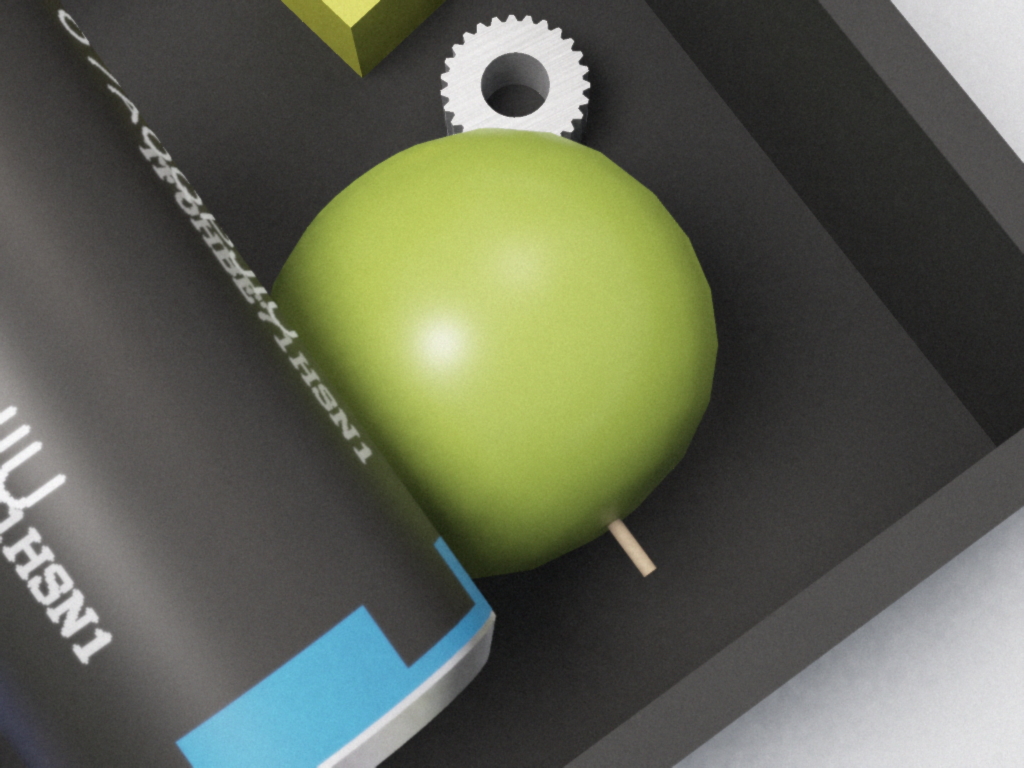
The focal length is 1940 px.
> Would you say the gear @ column 520, row 65 lies more than 16 cm from where the camera is?
A. No
B. Yes
B
> Estimate how far from the lens point column 175, row 670 is.
A. 45 cm
B. 25 cm
B
> Depth of point column 266, row 132 from the viewer?
A. 64 cm
B. 37 cm
B
> Report the depth value at point column 210, row 731.
A. 16 cm
B. 10 cm
C. 25 cm
C
> How far is point column 423, row 742 from where the picture was taken?
A. 21 cm
B. 59 cm
C. 35 cm
C
